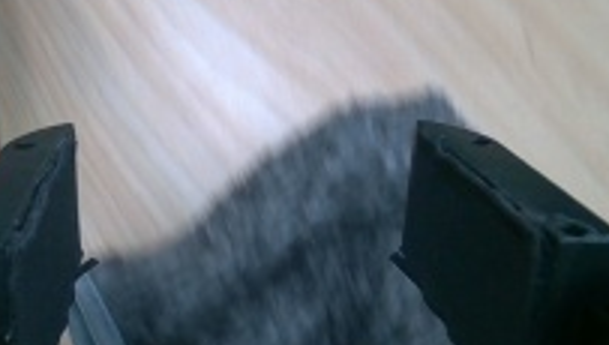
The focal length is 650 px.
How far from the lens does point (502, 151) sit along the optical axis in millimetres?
93

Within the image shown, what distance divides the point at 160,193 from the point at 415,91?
100 mm

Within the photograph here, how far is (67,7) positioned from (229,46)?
0.189 feet

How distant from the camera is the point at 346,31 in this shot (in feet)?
0.794

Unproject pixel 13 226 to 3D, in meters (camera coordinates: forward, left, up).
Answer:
(0.064, 0.030, -0.006)

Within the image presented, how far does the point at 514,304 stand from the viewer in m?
0.079

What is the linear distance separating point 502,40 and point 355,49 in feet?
0.201

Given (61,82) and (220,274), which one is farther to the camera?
(61,82)

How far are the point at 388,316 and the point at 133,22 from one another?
0.125 meters

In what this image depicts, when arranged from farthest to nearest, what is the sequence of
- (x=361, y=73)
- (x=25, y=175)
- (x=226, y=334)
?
(x=361, y=73) > (x=226, y=334) > (x=25, y=175)

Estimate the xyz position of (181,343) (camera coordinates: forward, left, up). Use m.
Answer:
(0.165, 0.031, -0.043)

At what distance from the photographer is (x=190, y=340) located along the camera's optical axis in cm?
16.6

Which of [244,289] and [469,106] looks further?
[469,106]

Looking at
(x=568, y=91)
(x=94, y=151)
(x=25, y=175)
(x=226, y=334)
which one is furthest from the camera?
(x=568, y=91)

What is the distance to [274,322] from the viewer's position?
175mm

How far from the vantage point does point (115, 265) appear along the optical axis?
17.3cm

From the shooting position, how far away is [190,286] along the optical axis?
0.565 feet

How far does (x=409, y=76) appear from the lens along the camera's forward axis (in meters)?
0.241

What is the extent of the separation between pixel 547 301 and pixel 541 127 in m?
0.184

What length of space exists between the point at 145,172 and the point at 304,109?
2.31 inches

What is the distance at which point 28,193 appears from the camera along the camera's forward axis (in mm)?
70

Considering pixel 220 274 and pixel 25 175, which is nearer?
pixel 25 175

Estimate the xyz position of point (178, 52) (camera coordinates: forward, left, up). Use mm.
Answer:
(216, 43, 41)
